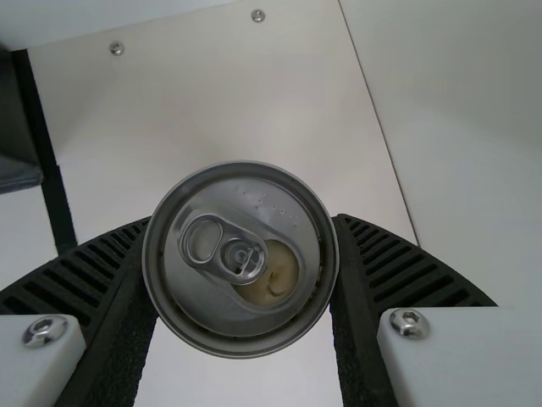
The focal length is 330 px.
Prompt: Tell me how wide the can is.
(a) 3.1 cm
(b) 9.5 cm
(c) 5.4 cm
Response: c

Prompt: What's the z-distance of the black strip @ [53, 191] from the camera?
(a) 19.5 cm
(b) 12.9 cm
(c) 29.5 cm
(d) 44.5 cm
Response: c

